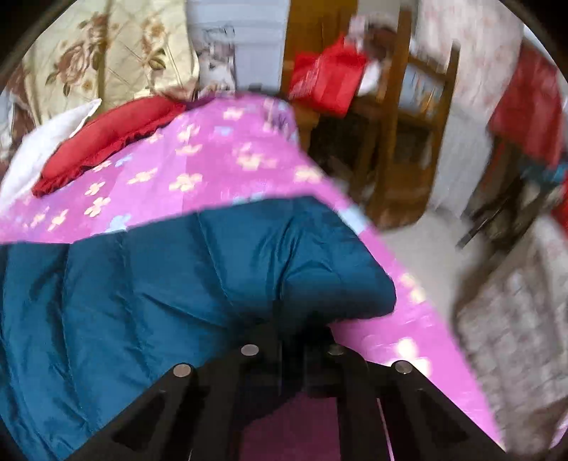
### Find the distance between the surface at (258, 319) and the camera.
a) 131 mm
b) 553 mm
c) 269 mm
a

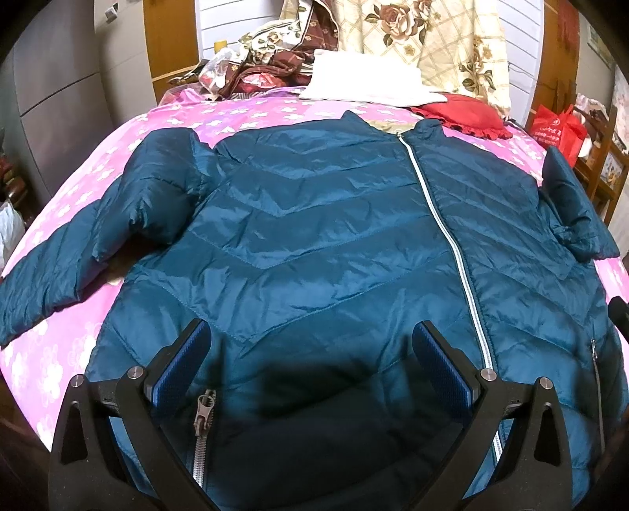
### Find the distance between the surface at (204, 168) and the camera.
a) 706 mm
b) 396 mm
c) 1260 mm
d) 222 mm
d

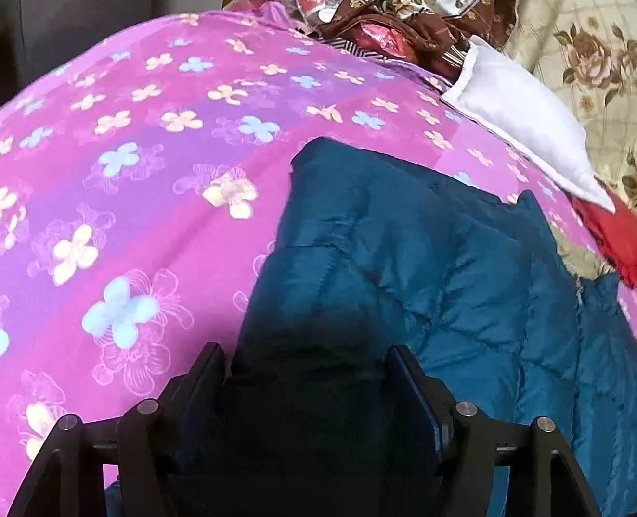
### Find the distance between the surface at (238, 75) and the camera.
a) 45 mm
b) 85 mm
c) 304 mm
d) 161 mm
c

